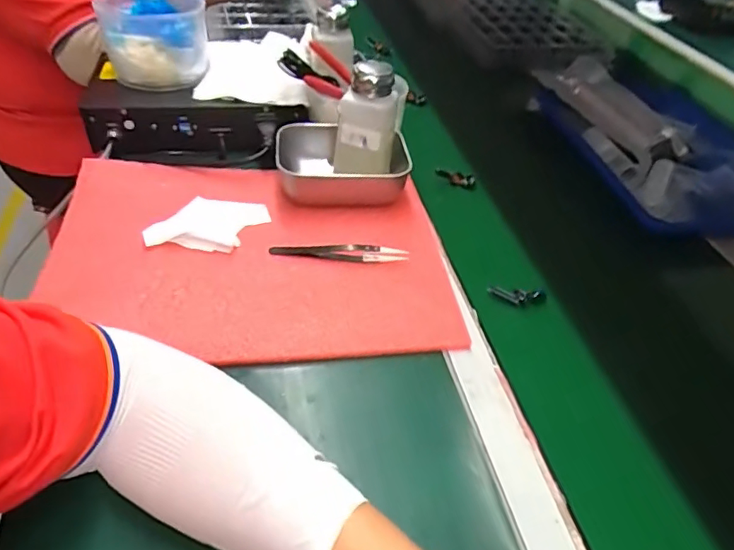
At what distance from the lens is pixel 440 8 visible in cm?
109.7

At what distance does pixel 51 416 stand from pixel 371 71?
0.38 metres

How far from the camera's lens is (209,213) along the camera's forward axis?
491 mm

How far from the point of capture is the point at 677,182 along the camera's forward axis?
61.7 cm

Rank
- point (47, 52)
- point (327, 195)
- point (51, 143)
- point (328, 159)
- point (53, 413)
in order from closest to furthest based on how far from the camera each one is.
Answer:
point (53, 413)
point (327, 195)
point (328, 159)
point (47, 52)
point (51, 143)

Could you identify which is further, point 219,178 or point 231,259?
point 219,178

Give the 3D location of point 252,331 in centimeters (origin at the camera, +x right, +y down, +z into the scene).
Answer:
(-9.0, 4.5, 40.8)

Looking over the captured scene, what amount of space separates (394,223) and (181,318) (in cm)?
22.7

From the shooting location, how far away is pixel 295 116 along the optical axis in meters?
0.56

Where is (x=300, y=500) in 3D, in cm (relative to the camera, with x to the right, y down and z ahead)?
(-3.4, 11.5, 26.5)

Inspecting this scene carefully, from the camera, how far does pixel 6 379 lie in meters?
0.23

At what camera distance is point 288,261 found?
46.6 centimetres

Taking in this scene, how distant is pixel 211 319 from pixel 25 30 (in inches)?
23.40

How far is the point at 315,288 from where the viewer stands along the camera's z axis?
44.4cm

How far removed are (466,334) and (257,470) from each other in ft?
0.71

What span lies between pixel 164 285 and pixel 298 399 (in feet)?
0.51

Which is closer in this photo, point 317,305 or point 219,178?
point 317,305

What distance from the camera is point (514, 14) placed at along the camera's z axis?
1018mm

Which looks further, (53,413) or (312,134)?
(312,134)

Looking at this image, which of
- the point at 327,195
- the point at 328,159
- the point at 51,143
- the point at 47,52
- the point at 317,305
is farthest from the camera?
the point at 51,143

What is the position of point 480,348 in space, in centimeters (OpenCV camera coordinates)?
(9.2, 5.9, 42.1)

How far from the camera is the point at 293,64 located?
556 millimetres

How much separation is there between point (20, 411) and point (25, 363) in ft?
0.07
